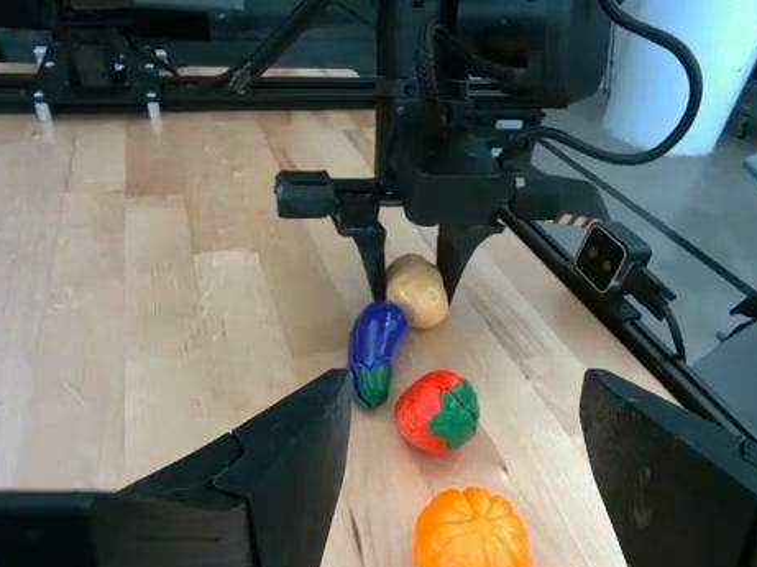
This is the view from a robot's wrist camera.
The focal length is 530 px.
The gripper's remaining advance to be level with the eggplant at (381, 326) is 20cm.
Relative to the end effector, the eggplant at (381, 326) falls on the left.
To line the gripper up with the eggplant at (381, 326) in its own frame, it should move 3cm to the left and 7cm down.
